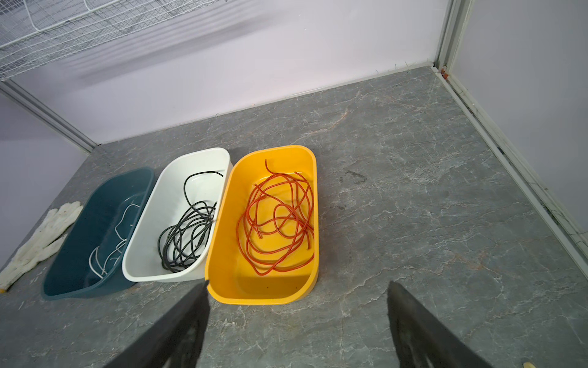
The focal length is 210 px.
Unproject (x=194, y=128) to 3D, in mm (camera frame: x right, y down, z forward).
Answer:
(-319, -139, 639)

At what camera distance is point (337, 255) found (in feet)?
1.04

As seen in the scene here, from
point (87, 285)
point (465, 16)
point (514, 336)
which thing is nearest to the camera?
point (514, 336)

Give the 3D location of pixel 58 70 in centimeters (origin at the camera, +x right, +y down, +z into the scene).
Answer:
(-68.5, -28.1, 58.8)

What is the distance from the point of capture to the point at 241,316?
304mm

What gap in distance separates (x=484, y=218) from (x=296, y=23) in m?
0.53

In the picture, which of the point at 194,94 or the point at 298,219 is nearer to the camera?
the point at 298,219

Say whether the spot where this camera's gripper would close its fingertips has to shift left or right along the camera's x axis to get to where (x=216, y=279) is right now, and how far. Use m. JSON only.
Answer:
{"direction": "left", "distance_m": 0.113}

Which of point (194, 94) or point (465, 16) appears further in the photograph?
point (194, 94)

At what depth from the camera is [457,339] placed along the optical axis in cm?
6.4

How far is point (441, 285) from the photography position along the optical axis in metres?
0.27

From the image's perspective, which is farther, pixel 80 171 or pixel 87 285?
pixel 80 171

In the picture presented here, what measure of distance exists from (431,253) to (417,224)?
0.04 m

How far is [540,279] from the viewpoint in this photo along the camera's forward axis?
0.24m

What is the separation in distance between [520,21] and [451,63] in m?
0.19

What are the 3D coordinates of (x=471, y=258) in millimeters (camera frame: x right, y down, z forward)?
(231, 102, 273)

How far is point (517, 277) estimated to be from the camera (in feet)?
0.82

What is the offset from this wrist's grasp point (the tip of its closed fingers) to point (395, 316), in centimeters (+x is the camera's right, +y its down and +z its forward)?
(4.2, 0.5, -0.8)

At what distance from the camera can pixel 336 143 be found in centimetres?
44.9

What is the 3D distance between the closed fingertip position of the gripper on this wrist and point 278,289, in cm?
24.2

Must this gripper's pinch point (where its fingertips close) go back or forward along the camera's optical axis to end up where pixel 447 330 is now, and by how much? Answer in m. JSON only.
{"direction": "back", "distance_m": 0.027}

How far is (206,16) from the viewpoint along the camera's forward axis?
492 millimetres

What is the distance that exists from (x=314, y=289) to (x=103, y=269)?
1.427 ft

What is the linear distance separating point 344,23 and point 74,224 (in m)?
0.72

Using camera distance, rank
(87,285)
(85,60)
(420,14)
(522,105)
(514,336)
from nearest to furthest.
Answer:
(514,336) < (522,105) < (87,285) < (420,14) < (85,60)

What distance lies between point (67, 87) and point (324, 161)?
0.81 meters

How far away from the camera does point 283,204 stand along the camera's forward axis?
1.240 feet
